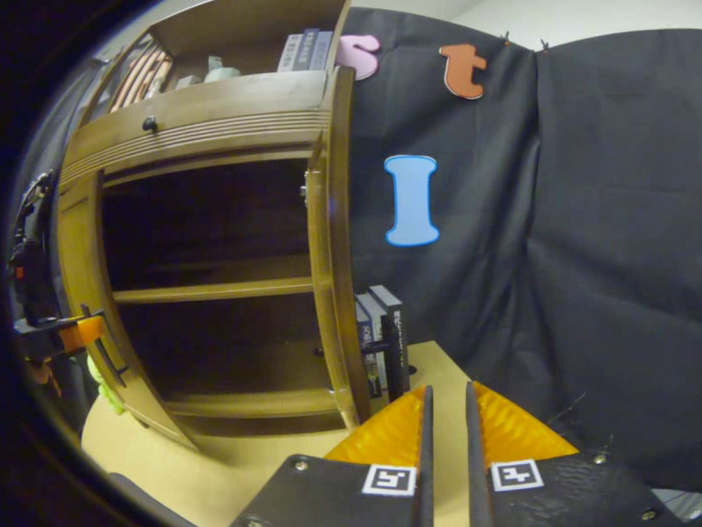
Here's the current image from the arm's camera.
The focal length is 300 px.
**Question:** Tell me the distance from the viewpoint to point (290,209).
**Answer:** 22.0 inches.

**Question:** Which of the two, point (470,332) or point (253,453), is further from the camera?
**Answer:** Point (470,332).

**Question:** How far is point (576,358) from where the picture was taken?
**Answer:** 21.4 inches.

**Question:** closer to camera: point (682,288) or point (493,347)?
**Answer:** Point (682,288).

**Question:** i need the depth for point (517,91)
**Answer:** 25.0 inches.

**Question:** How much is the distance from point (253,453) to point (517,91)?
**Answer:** 48.0 inches.

